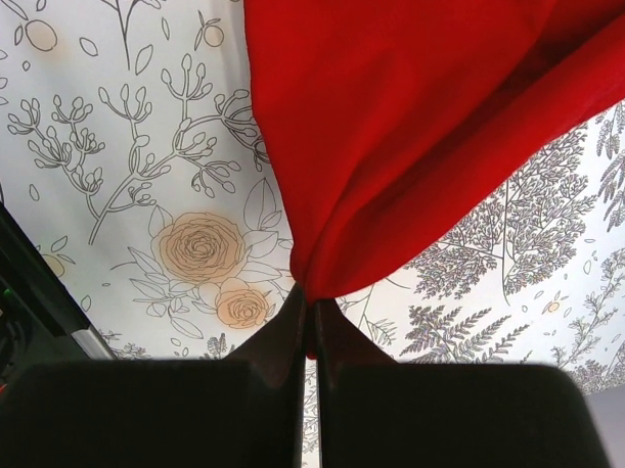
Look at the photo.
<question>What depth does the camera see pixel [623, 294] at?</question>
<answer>25.8 centimeters</answer>
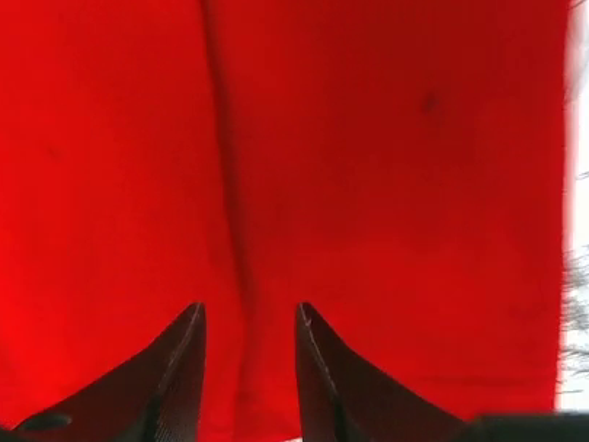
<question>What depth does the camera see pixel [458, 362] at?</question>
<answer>19.0 centimeters</answer>
